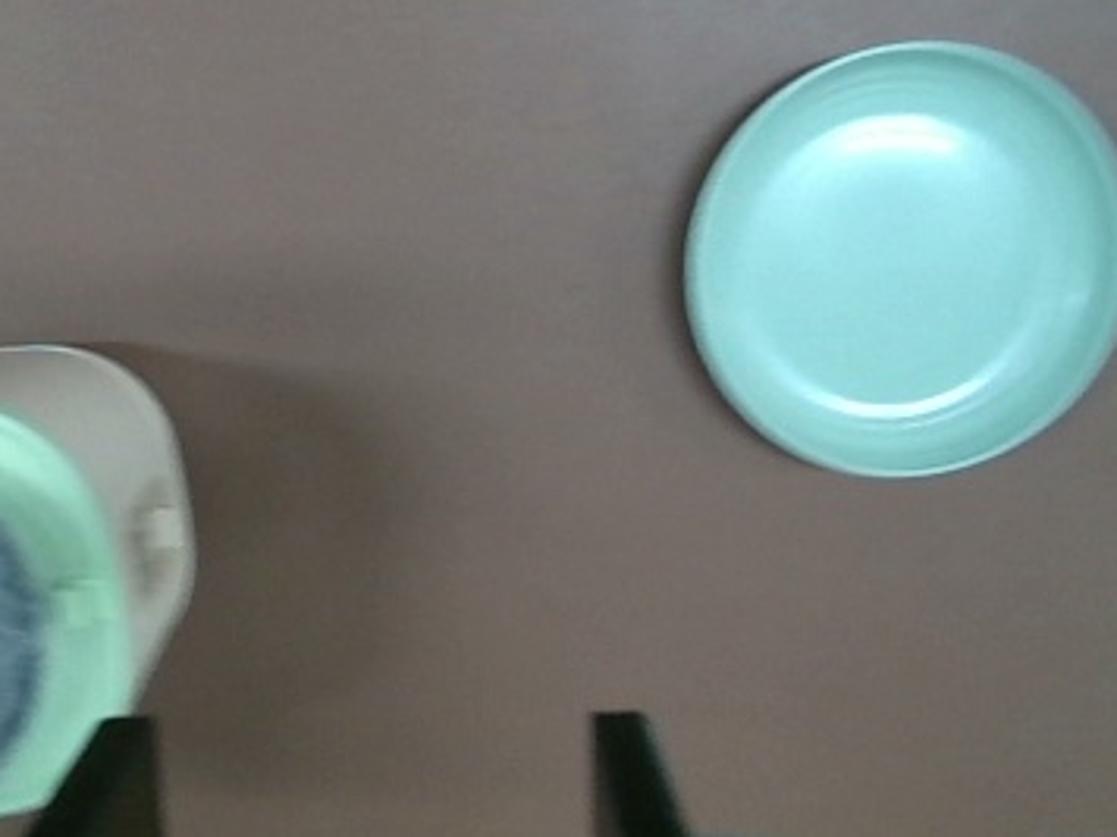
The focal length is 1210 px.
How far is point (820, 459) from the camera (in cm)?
56.1
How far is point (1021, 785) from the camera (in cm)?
60.5
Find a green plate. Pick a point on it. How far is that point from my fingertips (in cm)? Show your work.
Where the fingertips would meet: pixel (383, 734), depth ≈ 15.5 cm
Green plate: pixel (908, 277), depth ≈ 55.8 cm
Forward = object depth - fingertip depth = 55.8 - 15.5 = 40.3 cm
Right of the fingertips ≈ 21.7 cm
Down from the fingertips ≈ -7.3 cm
Total distance = sqrt(forward^2 + right^2 + down^2) = sqrt(40.3^2 + 21.7^2 + (-7.3)^2) = 46.3 cm
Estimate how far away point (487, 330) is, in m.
0.57
